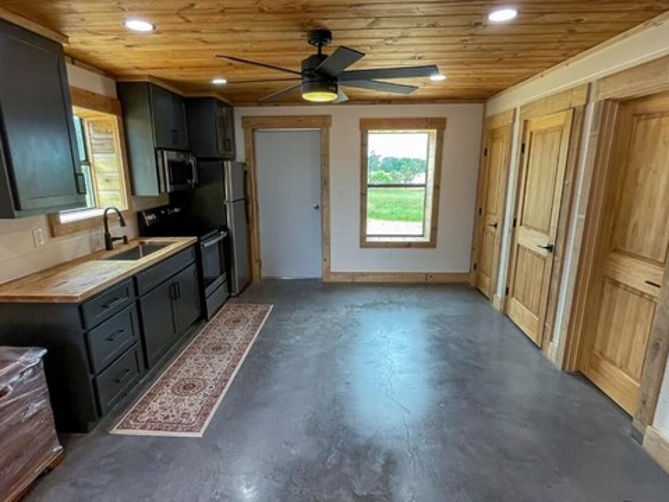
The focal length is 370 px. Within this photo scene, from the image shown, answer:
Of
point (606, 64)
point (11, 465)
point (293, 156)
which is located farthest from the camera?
point (293, 156)

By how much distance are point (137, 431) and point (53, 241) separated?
57.7 inches

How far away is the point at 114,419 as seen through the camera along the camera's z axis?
2.38 m

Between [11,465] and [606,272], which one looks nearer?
[11,465]

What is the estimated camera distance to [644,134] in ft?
7.72

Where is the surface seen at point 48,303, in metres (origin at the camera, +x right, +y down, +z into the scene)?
(-1.60, 0.29, 2.05)

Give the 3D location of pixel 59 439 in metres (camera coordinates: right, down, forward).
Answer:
(-1.61, 1.11, 2.16)

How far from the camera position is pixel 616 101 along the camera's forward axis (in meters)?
2.43

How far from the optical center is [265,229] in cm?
520

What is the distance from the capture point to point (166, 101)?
3.64 metres

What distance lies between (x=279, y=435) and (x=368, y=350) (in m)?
1.24

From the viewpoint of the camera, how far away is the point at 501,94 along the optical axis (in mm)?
4164

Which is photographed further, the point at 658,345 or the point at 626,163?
the point at 626,163

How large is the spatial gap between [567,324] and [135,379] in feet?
10.6

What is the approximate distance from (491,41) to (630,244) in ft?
5.29

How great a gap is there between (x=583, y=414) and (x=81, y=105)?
420 cm

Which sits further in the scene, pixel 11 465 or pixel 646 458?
pixel 646 458

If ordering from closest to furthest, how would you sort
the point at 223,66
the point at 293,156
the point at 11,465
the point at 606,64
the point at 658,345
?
the point at 11,465, the point at 658,345, the point at 606,64, the point at 223,66, the point at 293,156

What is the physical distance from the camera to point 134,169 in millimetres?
3464

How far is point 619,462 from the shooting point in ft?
6.68

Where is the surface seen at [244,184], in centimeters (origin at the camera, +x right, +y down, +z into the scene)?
(-117, -86, 480)

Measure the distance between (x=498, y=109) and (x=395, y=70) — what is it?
277 cm

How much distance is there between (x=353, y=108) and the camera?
4687 millimetres
